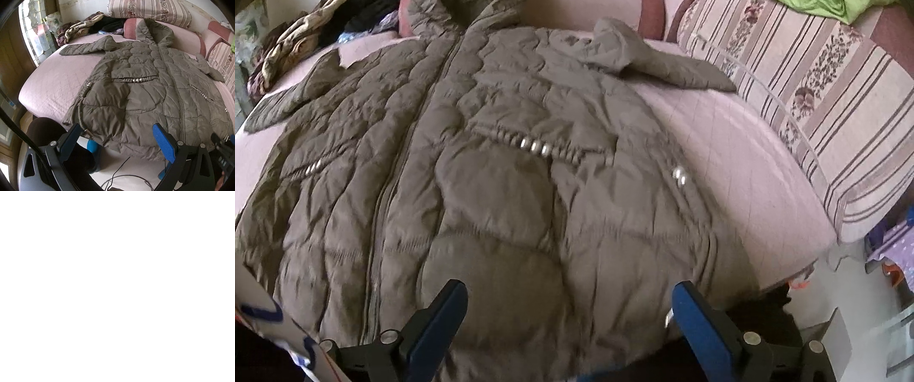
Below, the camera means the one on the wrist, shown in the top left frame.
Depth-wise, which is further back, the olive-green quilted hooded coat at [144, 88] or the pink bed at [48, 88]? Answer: The pink bed.
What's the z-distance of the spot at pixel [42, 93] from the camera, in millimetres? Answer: 277 millimetres.
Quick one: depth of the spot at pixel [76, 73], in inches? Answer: 12.7 inches.
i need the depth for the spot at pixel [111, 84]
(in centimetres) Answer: 21.9 centimetres.
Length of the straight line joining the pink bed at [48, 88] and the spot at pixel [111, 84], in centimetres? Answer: 27.5 centimetres.
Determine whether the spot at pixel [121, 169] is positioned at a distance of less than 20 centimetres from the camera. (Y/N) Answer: N.
